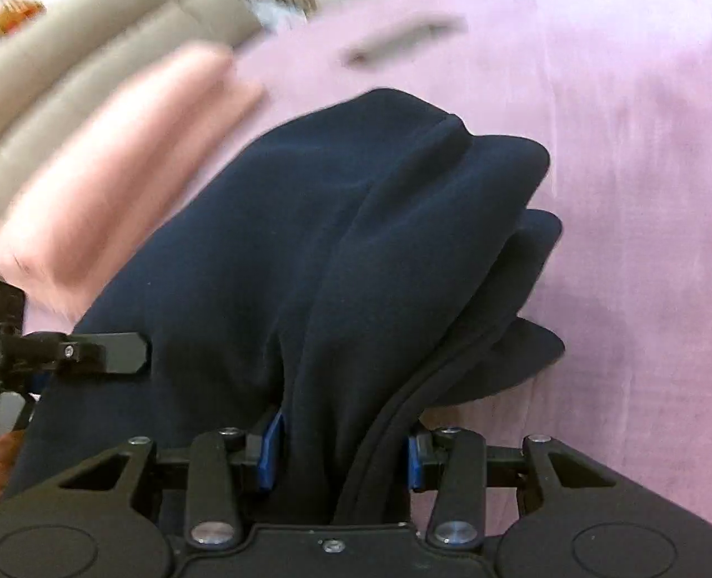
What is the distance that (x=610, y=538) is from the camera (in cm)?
4.7

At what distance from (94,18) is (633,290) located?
1576mm

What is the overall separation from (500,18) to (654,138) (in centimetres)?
53.9

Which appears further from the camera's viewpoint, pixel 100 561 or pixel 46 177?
pixel 46 177

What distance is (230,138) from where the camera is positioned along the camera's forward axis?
2.318 feet

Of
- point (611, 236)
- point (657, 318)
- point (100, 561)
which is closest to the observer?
point (100, 561)

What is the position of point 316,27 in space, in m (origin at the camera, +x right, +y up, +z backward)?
(-0.121, 0.881, -1.176)

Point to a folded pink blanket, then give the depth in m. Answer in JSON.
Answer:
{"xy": [110, 170], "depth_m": 0.503}

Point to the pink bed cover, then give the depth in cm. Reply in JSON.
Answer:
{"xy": [637, 203], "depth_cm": 29.3}

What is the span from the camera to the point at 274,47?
1208mm

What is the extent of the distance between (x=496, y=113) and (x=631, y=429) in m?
0.403

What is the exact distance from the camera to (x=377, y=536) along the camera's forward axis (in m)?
0.054

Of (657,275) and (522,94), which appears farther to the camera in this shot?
(522,94)

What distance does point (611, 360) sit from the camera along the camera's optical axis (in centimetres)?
22.7

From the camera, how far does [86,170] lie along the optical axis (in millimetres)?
497

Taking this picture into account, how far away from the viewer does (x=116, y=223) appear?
528 millimetres

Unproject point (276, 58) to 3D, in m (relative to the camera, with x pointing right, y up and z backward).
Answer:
(-0.228, 0.691, -1.073)

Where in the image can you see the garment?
(332, 258)

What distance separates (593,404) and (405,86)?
56.3 centimetres

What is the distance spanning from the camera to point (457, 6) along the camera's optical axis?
2.723 ft
